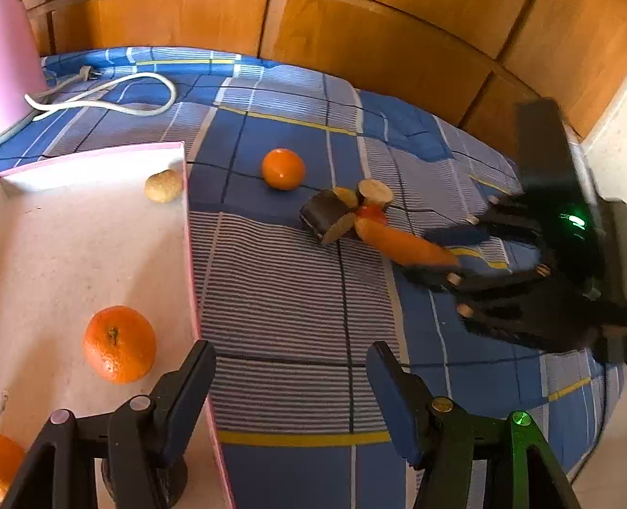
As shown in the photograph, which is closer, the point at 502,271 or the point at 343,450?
the point at 343,450

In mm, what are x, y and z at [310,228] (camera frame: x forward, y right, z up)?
(214, -2, 19)

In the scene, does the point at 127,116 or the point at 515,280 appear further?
the point at 127,116

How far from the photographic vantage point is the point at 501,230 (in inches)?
7.23

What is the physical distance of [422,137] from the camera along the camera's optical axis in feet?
1.195

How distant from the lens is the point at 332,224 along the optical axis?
0.660ft

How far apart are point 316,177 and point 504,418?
0.274 metres

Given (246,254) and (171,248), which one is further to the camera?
(246,254)

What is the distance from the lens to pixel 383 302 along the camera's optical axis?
0.206m

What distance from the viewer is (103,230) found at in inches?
6.56

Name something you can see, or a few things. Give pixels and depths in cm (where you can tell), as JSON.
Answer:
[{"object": "pink tray", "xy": [150, 269], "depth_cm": 16.3}, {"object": "small potato", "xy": [163, 185], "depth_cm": 18.2}, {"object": "white cord", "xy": [124, 108]}]

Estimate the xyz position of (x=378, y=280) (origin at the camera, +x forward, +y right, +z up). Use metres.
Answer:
(0.218, 0.049, -0.019)

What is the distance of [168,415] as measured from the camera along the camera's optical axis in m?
0.064

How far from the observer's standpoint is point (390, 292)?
0.704 feet

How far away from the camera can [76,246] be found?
154 millimetres

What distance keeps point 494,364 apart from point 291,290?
0.184 m

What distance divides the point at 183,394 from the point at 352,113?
35.4 centimetres

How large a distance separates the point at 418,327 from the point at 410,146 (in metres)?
0.255
